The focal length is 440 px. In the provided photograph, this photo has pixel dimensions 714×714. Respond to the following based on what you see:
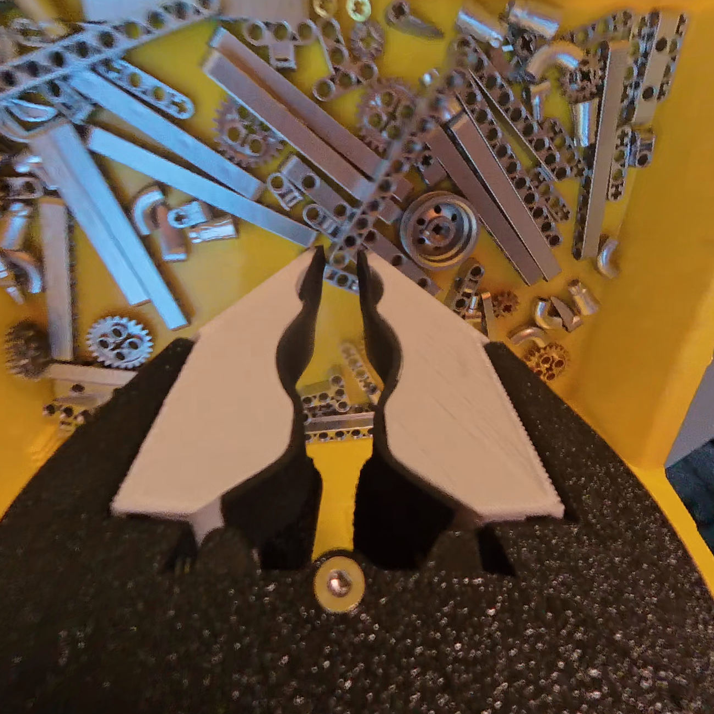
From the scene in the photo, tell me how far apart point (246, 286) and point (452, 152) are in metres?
0.099

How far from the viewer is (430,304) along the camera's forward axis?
109 millimetres

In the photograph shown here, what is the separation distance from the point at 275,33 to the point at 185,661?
0.536 feet

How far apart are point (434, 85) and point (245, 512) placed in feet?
0.492

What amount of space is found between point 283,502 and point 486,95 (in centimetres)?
15.5

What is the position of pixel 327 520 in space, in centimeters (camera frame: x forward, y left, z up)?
(19.5, 1.2, -6.6)

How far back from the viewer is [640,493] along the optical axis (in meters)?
0.070

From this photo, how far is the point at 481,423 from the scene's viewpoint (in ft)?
0.264

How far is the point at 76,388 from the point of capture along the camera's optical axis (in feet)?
0.637

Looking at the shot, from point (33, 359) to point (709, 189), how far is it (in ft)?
0.874

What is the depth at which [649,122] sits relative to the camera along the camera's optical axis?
177mm

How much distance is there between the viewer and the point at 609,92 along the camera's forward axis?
160 mm

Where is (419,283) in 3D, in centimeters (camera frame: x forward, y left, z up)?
(19.5, -2.8, 3.4)

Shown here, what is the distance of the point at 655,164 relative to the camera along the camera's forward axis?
0.180 meters

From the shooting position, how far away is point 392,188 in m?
0.158

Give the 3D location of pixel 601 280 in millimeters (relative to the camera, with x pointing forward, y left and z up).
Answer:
(216, -120, 39)

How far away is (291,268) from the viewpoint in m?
0.121
